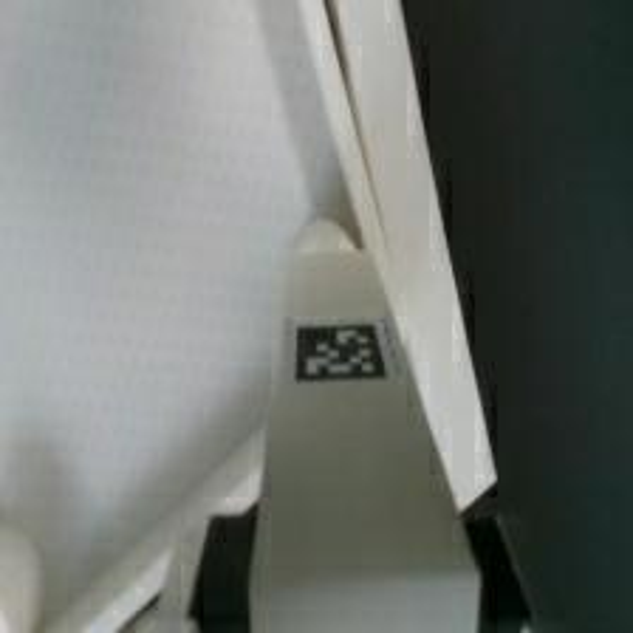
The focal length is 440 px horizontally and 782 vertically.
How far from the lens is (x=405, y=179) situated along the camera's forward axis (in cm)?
16.2

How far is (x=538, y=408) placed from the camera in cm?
20.7

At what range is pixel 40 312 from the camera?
18.8 centimetres

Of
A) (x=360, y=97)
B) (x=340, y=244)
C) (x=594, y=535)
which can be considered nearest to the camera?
(x=360, y=97)

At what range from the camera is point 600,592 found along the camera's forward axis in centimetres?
22.2

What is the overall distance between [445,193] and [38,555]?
7.98 inches

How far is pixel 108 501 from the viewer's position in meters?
0.200

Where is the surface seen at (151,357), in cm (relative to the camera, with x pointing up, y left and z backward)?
(-1.1, 7.3, -19.3)

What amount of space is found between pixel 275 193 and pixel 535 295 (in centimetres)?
11.8

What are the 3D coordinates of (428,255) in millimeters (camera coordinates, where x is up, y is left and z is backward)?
(12, -40, -166)

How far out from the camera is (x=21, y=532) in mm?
200

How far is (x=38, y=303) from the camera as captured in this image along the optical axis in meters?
0.188

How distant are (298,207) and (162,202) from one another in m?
0.056

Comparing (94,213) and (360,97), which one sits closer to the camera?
(360,97)

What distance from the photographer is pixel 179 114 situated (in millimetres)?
181

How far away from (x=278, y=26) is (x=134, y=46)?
0.057m

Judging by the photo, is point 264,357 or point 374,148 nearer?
point 374,148

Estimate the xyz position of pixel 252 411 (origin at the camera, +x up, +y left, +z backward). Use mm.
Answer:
(-25, 30, -199)

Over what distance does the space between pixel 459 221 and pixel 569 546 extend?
108mm

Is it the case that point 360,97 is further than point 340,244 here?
No

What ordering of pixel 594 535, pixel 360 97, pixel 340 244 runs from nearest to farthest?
pixel 360 97 → pixel 340 244 → pixel 594 535

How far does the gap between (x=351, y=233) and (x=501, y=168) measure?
66 millimetres

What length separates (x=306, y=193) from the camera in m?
0.188
